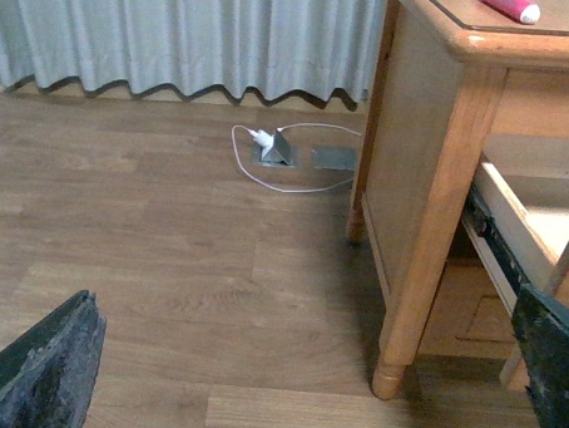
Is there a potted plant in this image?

No

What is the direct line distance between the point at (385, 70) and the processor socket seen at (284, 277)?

I can't spot any processor socket.

Camera-to-point at (308, 133) range?

Depth: 1.420 meters.

Give the depth of the nightstand seen at (417, 152) relative to the camera.

0.559 meters from the camera.

Locate a floor socket and estimate the distance from the camera (m).

(278, 152), 1.272 meters

What's the distance from my viewpoint to the point at (564, 82)?

Around 0.430 meters.

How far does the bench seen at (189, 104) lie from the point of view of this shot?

I can't spot any bench.

